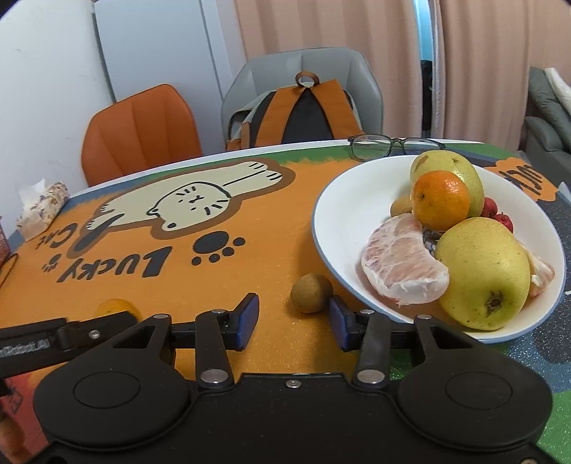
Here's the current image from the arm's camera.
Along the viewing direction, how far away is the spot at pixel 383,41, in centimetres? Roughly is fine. Approx. 106 cm
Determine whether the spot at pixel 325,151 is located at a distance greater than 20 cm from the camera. Yes
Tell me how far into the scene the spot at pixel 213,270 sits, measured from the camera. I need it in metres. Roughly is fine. Approx. 0.22 m
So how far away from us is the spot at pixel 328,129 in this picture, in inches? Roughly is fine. Approx. 23 in
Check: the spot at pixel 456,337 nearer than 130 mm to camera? Yes
